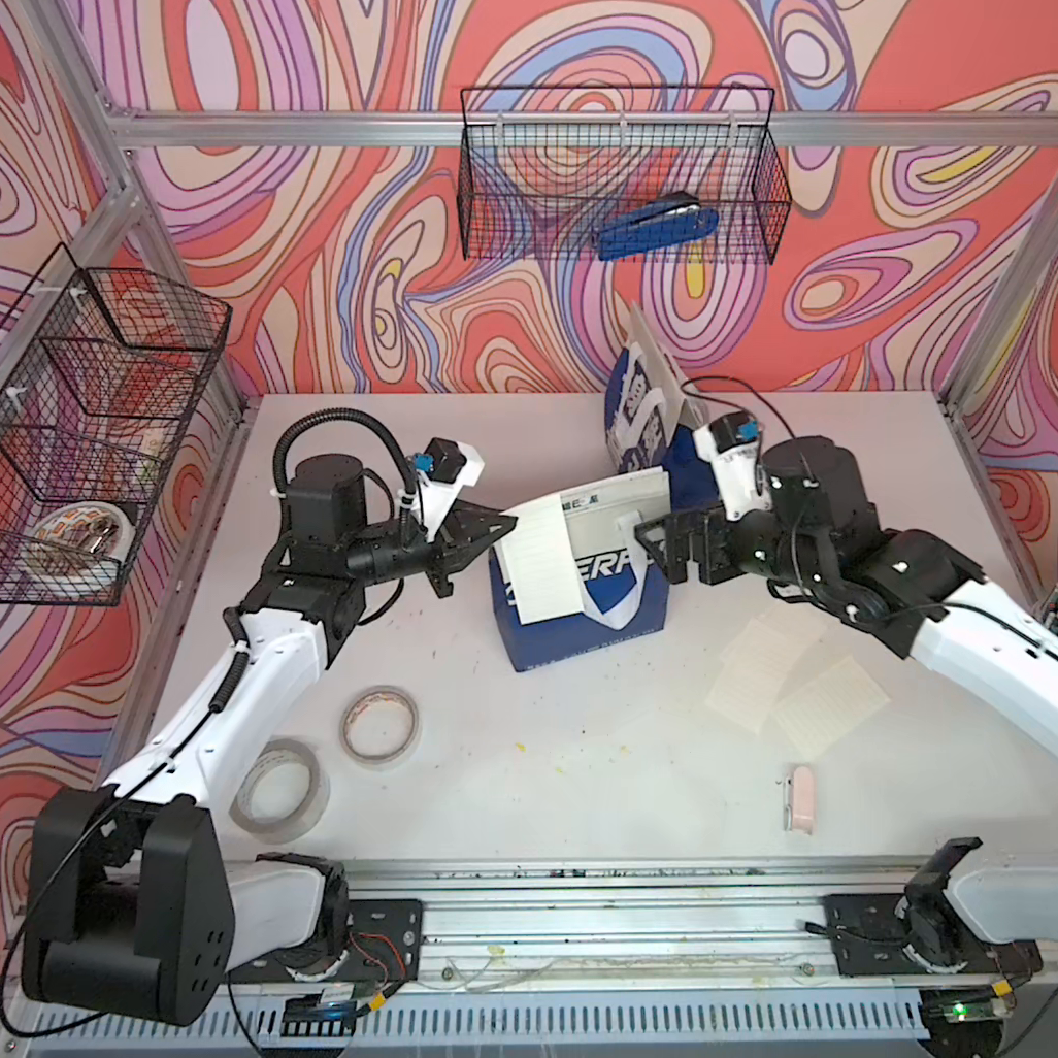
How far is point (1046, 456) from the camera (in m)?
1.041
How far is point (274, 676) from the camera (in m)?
0.530
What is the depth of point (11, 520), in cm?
71.7
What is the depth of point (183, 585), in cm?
106.5
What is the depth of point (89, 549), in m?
0.723
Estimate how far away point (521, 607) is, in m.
0.810
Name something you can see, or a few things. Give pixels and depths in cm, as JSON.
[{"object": "pink white mini stapler", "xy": [802, 780], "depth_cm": 82.0}, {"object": "clear tape roll", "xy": [243, 811], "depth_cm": 82.3}, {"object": "blue stapler in basket", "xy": [670, 221], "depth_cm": 91.0}, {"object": "beige tape roll", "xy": [379, 725], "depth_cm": 89.0}]
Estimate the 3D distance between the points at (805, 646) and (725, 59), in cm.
71.1
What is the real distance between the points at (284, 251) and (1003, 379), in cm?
107.2
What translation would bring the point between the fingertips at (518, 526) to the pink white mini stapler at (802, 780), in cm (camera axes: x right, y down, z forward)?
30.6, 27.9, 5.1
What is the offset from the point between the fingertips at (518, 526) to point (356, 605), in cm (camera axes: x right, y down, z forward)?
-13.1, 5.9, -12.6
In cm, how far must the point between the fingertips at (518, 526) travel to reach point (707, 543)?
20.5
